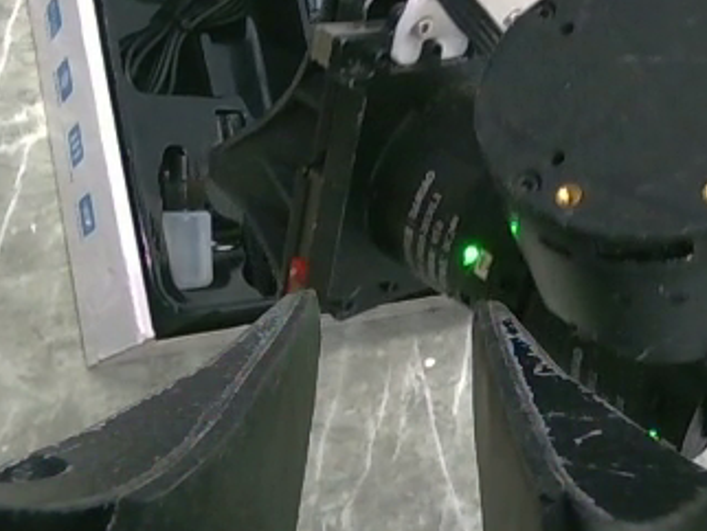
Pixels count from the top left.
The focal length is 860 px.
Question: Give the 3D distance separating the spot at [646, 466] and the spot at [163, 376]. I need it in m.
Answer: around 0.336 m

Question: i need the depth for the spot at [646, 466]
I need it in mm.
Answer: around 77 mm

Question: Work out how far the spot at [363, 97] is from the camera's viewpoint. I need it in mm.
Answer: around 218 mm

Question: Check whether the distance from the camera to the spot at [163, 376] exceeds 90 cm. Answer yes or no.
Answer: no

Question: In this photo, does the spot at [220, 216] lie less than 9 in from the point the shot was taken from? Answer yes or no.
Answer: no

